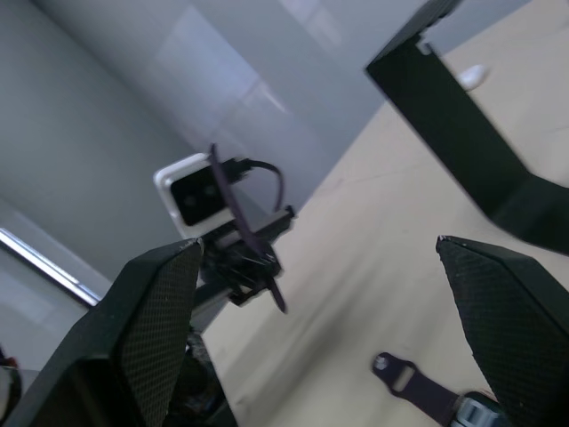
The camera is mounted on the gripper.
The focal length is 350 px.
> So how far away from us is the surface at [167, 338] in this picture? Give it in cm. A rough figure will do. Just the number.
7
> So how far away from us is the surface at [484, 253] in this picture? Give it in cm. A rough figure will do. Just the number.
8
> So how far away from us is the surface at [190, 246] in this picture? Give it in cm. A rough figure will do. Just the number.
9
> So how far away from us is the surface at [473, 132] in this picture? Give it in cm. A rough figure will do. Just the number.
25
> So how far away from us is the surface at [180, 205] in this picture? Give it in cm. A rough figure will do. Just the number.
26
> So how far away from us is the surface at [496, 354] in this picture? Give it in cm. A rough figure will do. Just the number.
8
